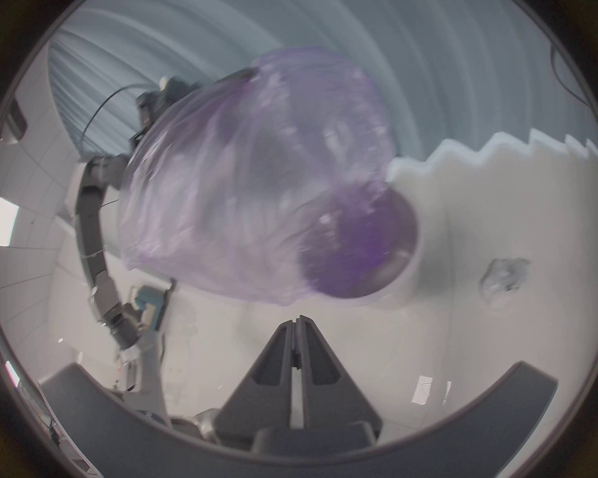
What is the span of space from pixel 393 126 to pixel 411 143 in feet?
0.264

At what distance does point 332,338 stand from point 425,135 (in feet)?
2.113

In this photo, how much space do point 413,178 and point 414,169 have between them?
43 millimetres

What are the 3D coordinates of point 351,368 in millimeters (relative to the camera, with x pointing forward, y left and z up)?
(323, -135, -318)

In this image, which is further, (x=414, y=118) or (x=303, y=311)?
(x=303, y=311)

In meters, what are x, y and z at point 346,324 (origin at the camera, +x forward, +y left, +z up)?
(0.397, -0.135, -0.228)

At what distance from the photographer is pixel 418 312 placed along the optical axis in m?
0.295

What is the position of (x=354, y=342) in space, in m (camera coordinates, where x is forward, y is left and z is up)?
(0.357, -0.147, -0.261)

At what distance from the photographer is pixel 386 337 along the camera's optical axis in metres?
0.313

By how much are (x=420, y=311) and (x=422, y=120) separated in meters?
0.498

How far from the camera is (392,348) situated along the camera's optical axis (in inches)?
11.46

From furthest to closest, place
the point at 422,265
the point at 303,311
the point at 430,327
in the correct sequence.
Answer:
1. the point at 303,311
2. the point at 422,265
3. the point at 430,327

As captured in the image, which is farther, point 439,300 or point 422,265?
point 422,265

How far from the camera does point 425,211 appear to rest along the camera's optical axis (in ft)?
1.243

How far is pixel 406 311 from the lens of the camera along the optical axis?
315mm

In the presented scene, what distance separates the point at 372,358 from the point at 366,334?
6.3 cm

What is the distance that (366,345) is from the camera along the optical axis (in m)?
0.334

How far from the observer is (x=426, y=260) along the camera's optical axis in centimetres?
33.1

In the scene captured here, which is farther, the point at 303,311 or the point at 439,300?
the point at 303,311

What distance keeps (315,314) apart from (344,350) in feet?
0.467

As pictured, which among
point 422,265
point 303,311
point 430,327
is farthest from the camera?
point 303,311

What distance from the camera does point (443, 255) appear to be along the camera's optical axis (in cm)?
30.5

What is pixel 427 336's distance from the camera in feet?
0.833
